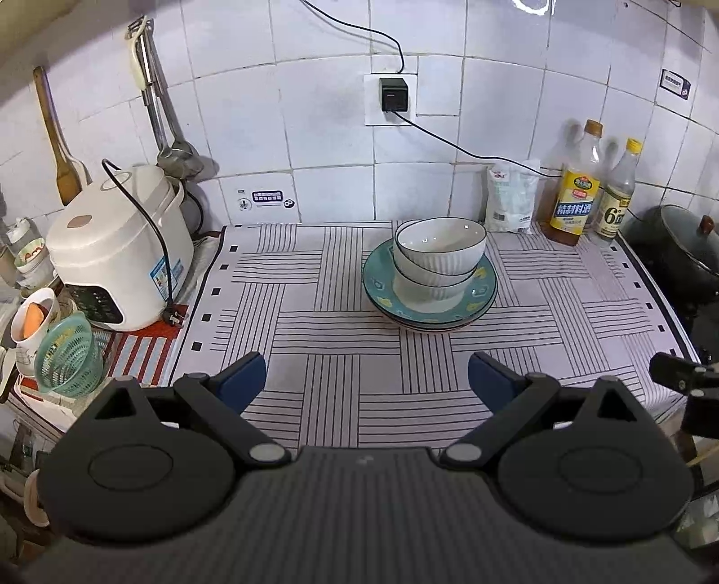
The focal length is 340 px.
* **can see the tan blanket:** Nope.
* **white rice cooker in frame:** Yep.
